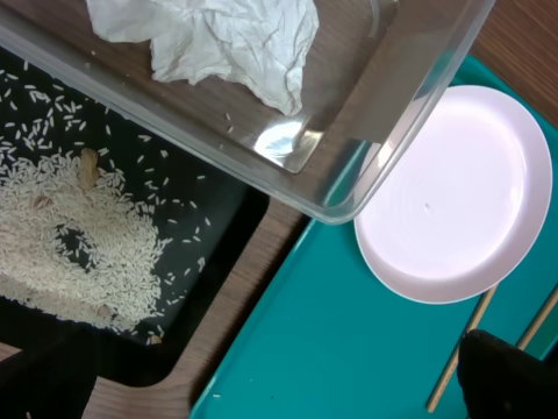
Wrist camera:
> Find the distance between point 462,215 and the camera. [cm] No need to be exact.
Along the camera's viewing axis, point 462,215 is 34 cm out.
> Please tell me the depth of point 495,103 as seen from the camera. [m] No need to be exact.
Point 495,103 has a depth from the camera of 0.31 m.
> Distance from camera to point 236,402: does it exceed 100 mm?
yes
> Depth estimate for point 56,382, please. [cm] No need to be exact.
From where the picture was taken, point 56,382 is about 8 cm away.
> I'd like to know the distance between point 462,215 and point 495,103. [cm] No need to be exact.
Straight-line distance, point 462,215 to point 495,103: 10 cm.
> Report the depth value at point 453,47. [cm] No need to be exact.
Point 453,47 is at a depth of 21 cm.
